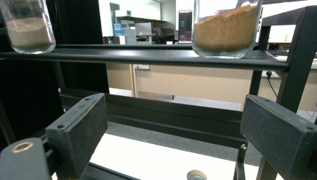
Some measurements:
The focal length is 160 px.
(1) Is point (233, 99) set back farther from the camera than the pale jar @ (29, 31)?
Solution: Yes.
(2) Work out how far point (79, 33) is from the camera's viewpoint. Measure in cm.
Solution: 126.6 centimeters.
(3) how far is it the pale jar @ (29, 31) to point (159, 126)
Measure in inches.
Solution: 9.1 inches.
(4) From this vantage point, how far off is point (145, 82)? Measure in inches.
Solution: 68.5 inches.
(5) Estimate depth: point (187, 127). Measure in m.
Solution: 0.242 meters.
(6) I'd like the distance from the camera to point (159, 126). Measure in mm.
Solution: 259 millimeters.
